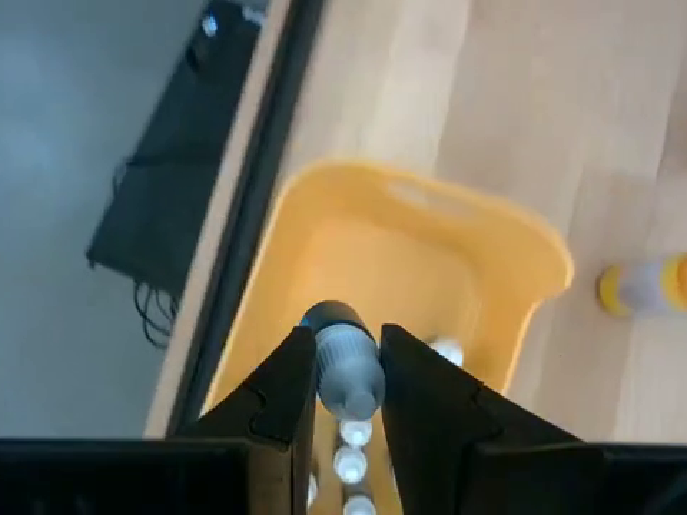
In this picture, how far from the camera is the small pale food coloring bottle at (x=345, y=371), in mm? ~94 millimetres.
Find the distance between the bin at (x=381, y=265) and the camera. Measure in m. ~0.295 metres.
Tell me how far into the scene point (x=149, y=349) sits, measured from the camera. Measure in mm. ~1073 millimetres.
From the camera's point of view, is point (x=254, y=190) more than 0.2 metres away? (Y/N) Y.
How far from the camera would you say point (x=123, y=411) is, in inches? ~41.3 inches.
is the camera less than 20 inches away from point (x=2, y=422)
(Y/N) N.
